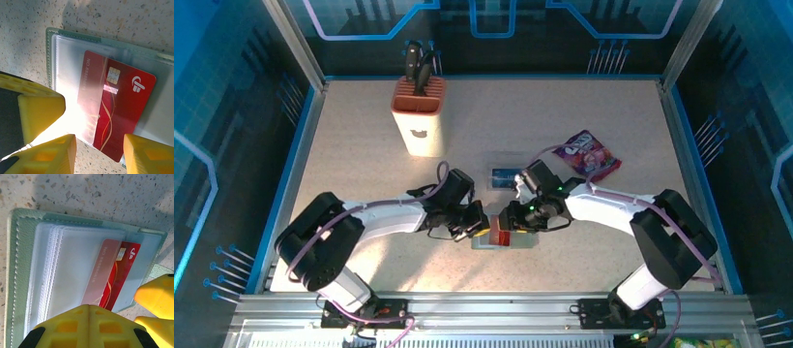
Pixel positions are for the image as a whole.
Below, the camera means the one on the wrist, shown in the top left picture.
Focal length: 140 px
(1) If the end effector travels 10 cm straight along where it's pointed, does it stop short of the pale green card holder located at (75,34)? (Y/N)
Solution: N
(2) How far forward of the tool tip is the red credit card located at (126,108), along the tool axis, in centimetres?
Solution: 1.6
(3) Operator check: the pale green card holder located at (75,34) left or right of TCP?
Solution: left
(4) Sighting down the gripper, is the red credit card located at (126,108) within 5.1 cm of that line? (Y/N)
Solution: Y
